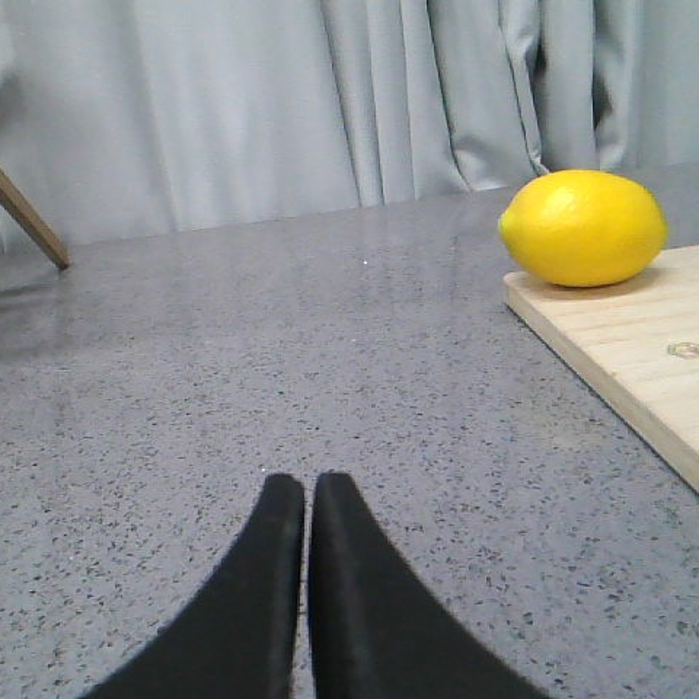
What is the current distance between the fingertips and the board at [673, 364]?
25.1cm.
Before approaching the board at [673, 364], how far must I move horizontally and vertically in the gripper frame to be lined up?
15.9cm to the right, then 5.5cm down.
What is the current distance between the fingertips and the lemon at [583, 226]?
30.0cm.
